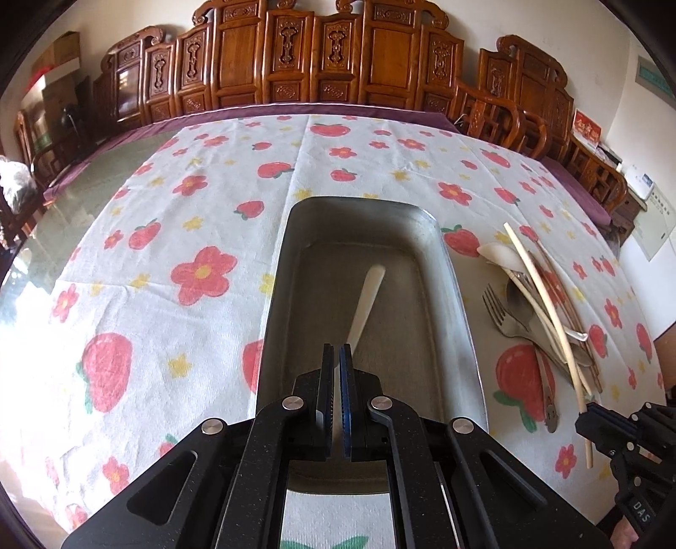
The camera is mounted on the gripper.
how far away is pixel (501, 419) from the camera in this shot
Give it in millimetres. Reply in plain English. Seen from the camera, pixel (501, 419) lies at a depth of 157 mm.
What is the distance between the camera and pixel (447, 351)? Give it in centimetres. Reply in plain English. Pixel (447, 351) appears at a camera distance of 17.3 cm.
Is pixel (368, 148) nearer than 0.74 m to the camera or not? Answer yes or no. yes
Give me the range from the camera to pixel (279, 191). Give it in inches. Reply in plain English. From where the picture was taken, pixel (279, 191) is about 11.9 in away.
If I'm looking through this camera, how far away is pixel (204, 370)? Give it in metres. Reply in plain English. Measured from the camera, pixel (204, 370) is 0.170 m away.
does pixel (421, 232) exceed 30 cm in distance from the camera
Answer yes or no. no
